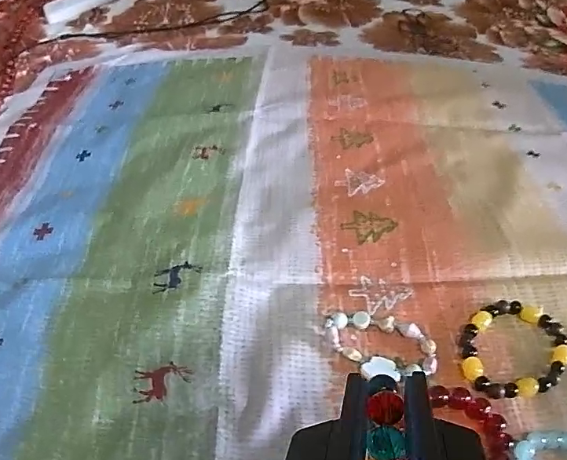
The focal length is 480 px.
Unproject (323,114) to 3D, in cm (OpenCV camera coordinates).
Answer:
(4.1, -12.5, 51.1)

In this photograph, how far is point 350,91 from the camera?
0.552 meters

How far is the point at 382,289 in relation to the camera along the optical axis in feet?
1.071

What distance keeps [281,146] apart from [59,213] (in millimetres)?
218

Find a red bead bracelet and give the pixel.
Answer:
(471, 410)

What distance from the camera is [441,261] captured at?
0.343 meters

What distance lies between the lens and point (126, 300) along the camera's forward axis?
0.320 meters

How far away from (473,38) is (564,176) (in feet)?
1.316

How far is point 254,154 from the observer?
454 millimetres

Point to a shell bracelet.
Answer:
(377, 338)

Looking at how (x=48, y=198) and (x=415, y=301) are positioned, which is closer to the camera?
(x=415, y=301)

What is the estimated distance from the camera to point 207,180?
1.393ft

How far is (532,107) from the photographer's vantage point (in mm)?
554

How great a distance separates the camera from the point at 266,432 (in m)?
0.245

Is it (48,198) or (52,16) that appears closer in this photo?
(48,198)

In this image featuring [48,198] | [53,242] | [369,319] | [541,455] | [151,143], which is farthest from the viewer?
[151,143]

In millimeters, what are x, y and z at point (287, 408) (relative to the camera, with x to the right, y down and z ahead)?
(0, 99, 257)

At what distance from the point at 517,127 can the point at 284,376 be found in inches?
16.20

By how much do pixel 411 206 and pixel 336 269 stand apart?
99 mm

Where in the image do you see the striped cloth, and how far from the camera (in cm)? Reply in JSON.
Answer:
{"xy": [141, 242], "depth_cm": 36.4}

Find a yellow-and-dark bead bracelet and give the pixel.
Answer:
(513, 347)
